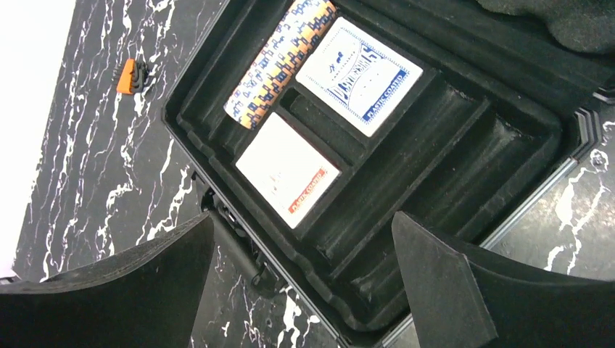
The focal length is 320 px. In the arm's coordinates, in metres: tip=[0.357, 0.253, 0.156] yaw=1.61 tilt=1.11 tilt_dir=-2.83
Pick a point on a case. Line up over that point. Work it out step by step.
Case: at (435, 145)
Where the gripper would land: (374, 222)
Error right in the picture ≈ 0.049 m
Error up in the picture ≈ 0.057 m
Picture right, in the arm's axes = (cos(yaw), sin(yaw)) = (cos(1.61), sin(1.61)) = (-0.039, 0.999)
Picture up, in the arm's axes = (-sin(yaw), cos(yaw)) = (-0.999, -0.039)
Move = error right × picture right + error up × picture up = 0.049 × (-0.039, 0.999) + 0.057 × (-0.999, -0.039) = (-0.059, 0.047) m
New position = tip + move = (0.357, 0.253) + (-0.059, 0.047) = (0.298, 0.300) m
Distance to move = √((-0.059)² + 0.047²) = 0.075 m
Lined up before moving (within 0.02 m)? 0.075 ≥ 0.02, so no
